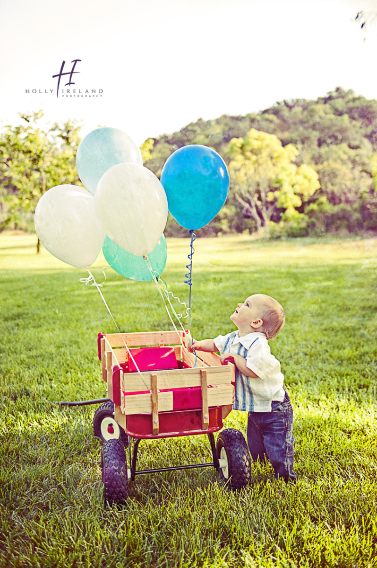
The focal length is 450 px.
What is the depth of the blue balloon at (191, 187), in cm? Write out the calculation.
Edge pixels: (193, 144), (193, 229)
Physical size ≈ 34.7 cm
Size in the image = 229 − 144 = 85 px
Distance = focal length × physical size ÷ size in the image = 450 × 34.7 ÷ 85 = 183.7 cm
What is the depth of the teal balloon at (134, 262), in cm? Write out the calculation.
Edge pixels: (103, 254), (166, 254)
Physical size ≈ 29.3 cm
Size in the image = 166 − 103 = 63 px
Distance = focal length × physical size ÷ size in the image = 450 × 29.3 ÷ 63 = 209.3 cm
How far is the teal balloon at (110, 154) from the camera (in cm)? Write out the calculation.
Edge pixels: (79, 177), (135, 142)
Physical size ≈ 27.9 cm
Size in the image = √((135 − 79)² + (177 − 142)²) = 66 px
Distance = focal length × physical size ÷ size in the image = 450 × 27.9 ÷ 66 = 190.2 cm
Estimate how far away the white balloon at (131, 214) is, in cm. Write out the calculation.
Edge pixels: (131, 162), (132, 254)
Physical size ≈ 33.8 cm
Size in the image = √((132 − 131)² + (254 − 162)²) = 92 px
Distance = focal length × physical size ÷ size in the image = 450 × 33.8 ÷ 92 = 165.3 cm
